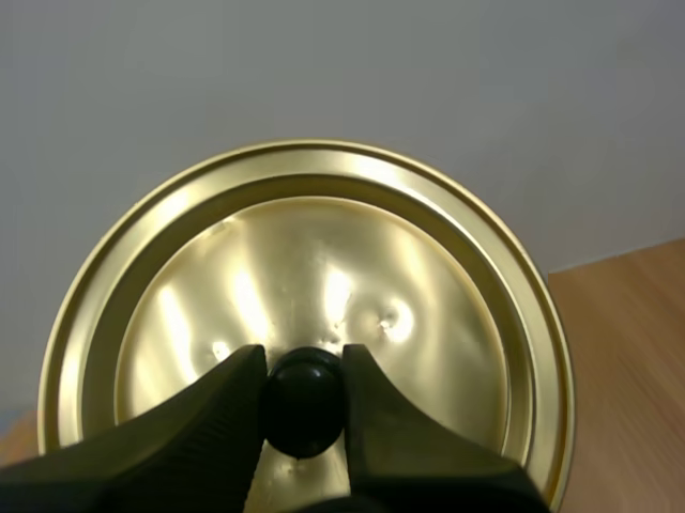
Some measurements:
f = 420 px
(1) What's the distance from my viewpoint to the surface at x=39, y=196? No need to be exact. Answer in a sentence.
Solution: The camera sees the surface at x=39, y=196 at a depth of 27cm.
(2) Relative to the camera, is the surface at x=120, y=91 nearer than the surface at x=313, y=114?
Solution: yes
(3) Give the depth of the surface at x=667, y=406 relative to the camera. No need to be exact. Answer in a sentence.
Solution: The camera is separated from the surface at x=667, y=406 by 40cm.
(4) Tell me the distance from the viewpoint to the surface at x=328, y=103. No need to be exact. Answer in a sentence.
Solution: The surface at x=328, y=103 lies at roughly 27cm from the camera.
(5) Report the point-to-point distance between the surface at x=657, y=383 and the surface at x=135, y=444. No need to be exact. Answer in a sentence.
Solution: Going straight from the surface at x=657, y=383 to the surface at x=135, y=444 covers 51cm.
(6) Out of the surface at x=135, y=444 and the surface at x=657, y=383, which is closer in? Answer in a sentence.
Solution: Weighing the surface at x=135, y=444 against the surface at x=657, y=383 for camera distance, the nearer is the surface at x=135, y=444.
